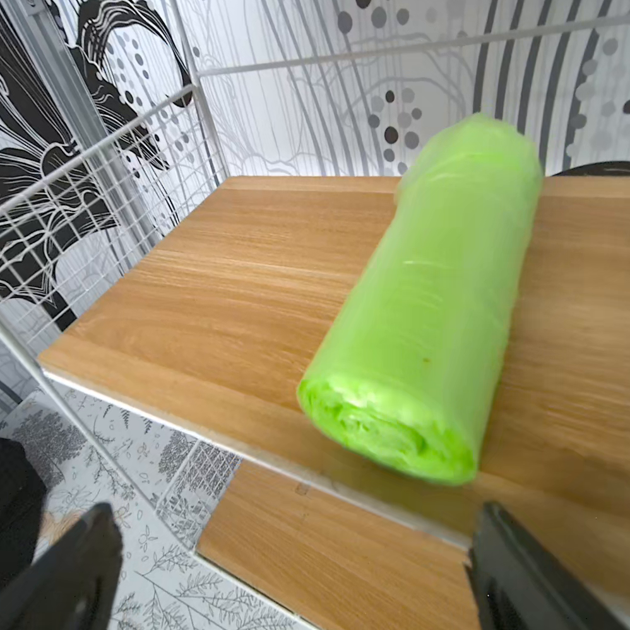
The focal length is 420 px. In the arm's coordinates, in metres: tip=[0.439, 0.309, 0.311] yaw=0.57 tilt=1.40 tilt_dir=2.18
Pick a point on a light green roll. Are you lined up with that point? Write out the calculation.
Light green roll: at (396, 392)
Spot straight below the gripper: (329, 596)
Error right in the image ≈ 0.027 m
Error up in the image ≈ 0.025 m
Image right, in the arm's axes = (cos(yaw), sin(yaw)) = (cos(0.57), sin(0.57)) = (0.842, 0.540)
Image up, in the arm's axes = (-sin(yaw), cos(yaw)) = (-0.540, 0.842)
Move = error right × image right + error up × image up = 0.027 × (0.842, 0.540) + 0.025 × (-0.540, 0.842) = (0.009, 0.036) m
Goal = tip + move = (0.439, 0.309) + (0.009, 0.036) = (0.448, 0.345) m
Length of the move = √(0.009² + 0.036²) = 0.037 m
Lined up (within 0.02 m)? 0.037 ≥ 0.02, so no
